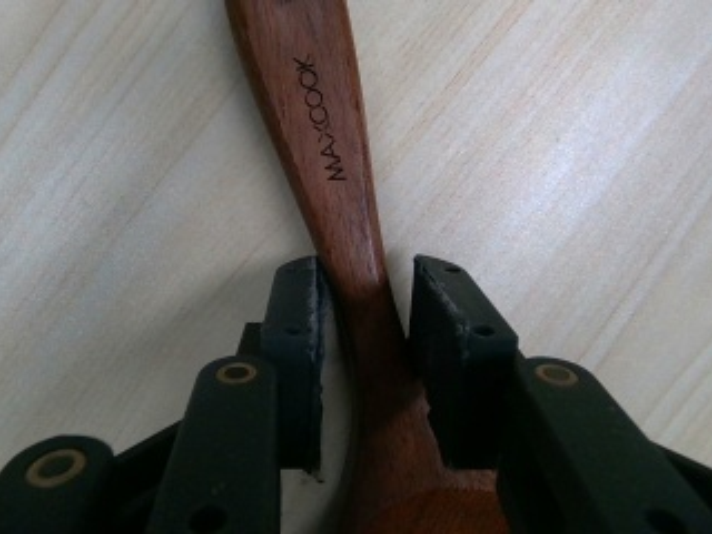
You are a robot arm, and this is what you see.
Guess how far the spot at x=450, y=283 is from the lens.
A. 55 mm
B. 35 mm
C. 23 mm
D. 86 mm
D.
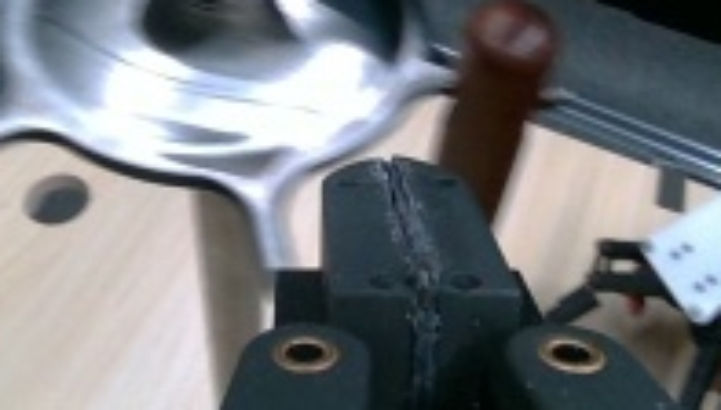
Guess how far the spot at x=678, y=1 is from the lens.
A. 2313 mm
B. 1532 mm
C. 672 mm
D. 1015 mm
B.
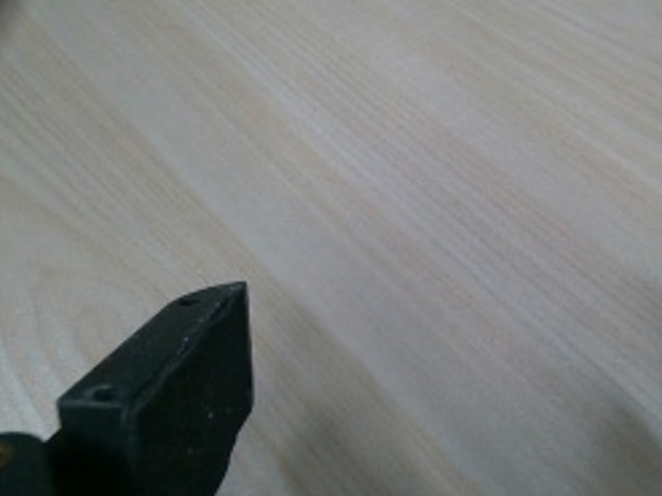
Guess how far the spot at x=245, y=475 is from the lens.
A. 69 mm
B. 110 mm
B.
